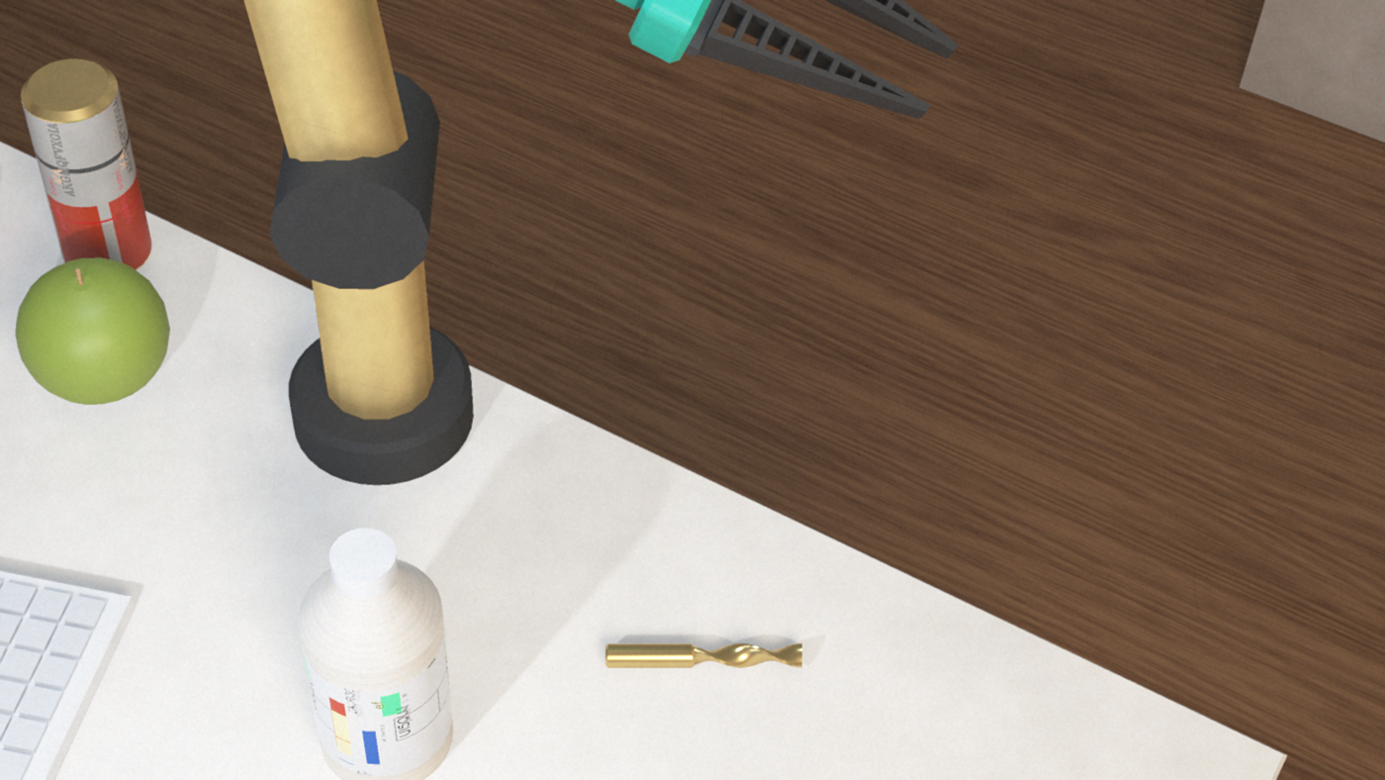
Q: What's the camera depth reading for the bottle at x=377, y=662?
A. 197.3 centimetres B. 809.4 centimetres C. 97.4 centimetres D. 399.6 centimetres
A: C
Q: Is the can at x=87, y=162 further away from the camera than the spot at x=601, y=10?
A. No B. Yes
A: A
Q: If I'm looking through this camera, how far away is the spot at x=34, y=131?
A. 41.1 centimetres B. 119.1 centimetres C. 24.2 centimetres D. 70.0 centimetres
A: B
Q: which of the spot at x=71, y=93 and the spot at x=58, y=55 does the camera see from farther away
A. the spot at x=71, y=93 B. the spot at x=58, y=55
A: B
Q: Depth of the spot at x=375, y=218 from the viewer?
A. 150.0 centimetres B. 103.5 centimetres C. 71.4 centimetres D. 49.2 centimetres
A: B
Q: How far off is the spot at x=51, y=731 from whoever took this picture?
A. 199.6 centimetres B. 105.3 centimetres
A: B
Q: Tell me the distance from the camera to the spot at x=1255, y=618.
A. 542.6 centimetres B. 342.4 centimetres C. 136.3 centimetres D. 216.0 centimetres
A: D
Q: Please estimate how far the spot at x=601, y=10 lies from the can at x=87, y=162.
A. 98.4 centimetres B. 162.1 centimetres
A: B
